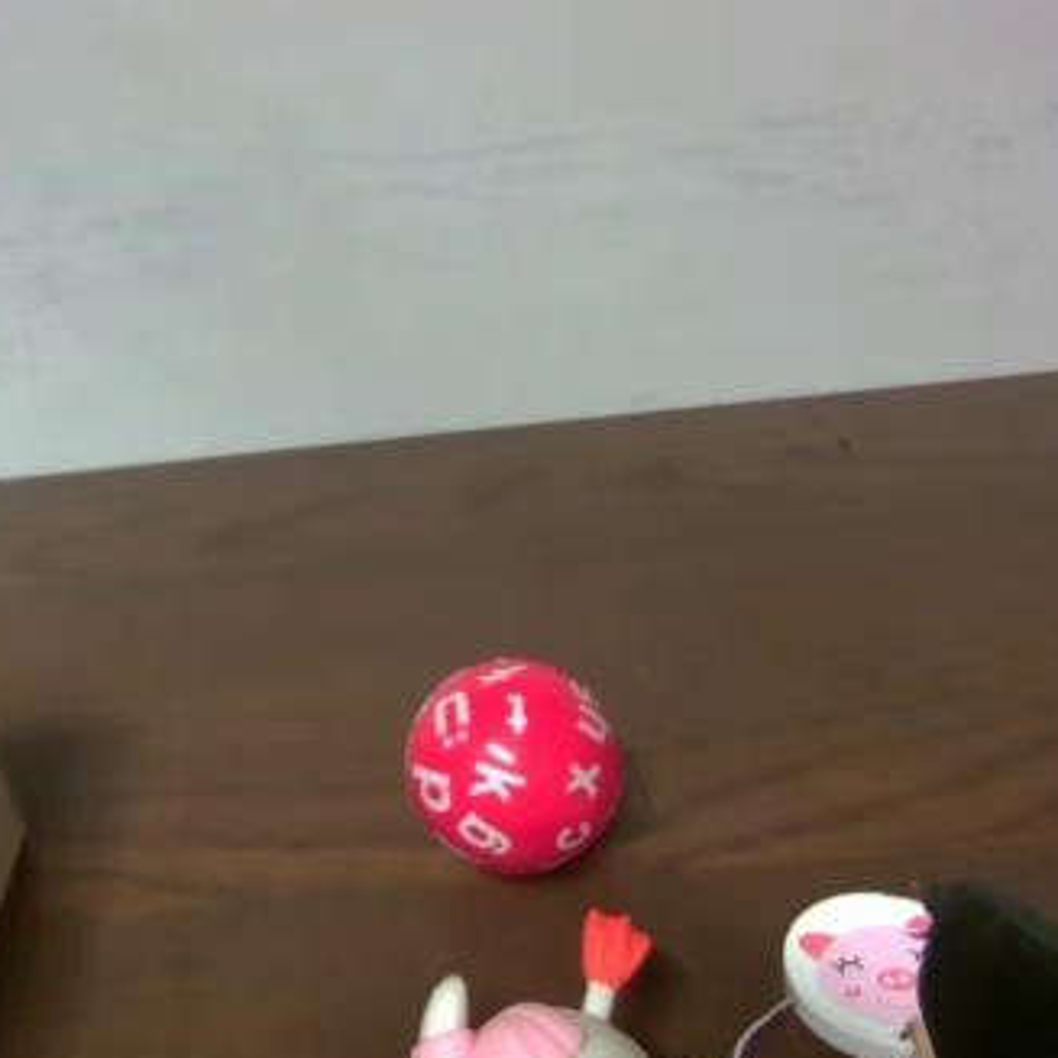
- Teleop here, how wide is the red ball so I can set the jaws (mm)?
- About 59 mm.
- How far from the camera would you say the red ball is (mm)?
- About 284 mm.
